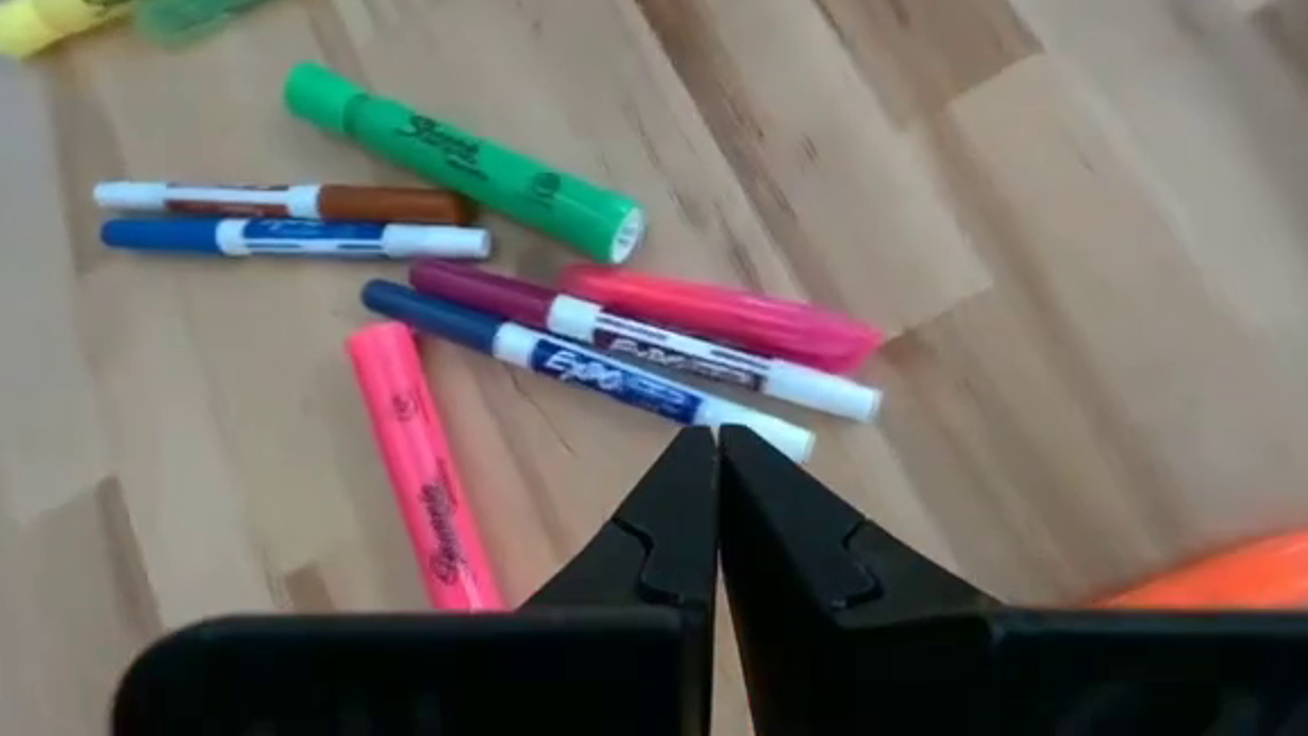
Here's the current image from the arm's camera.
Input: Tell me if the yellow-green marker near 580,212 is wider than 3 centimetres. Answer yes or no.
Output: no
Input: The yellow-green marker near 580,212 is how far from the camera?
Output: about 20.1 centimetres
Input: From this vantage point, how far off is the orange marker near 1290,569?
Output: about 16.0 centimetres
